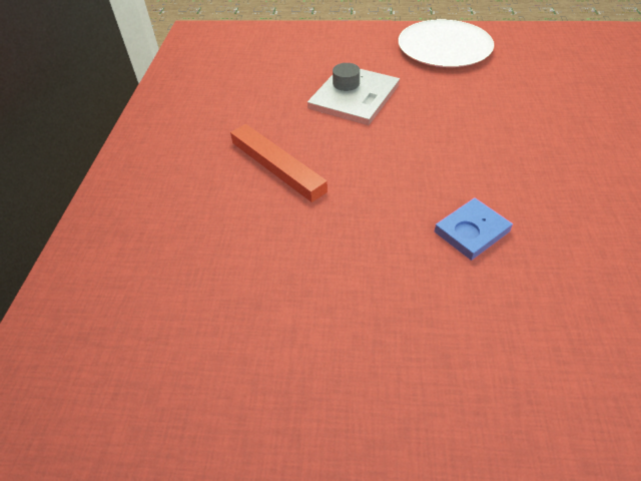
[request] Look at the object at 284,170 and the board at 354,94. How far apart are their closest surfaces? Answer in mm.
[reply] 111
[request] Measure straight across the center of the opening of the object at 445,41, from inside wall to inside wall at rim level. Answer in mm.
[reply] 167
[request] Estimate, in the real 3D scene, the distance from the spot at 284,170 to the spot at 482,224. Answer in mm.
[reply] 264
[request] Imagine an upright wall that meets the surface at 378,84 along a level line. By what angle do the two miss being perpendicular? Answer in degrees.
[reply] 0
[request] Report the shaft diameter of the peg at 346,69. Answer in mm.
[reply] 45
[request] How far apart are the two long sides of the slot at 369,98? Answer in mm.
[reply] 14
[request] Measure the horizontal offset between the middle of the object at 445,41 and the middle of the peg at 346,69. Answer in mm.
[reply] 223
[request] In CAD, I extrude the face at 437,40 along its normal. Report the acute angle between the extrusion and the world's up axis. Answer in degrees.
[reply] 0
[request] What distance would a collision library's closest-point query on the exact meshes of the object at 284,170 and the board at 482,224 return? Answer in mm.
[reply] 152
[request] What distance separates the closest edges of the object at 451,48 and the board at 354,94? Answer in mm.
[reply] 65
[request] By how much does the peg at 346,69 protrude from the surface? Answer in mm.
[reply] 25
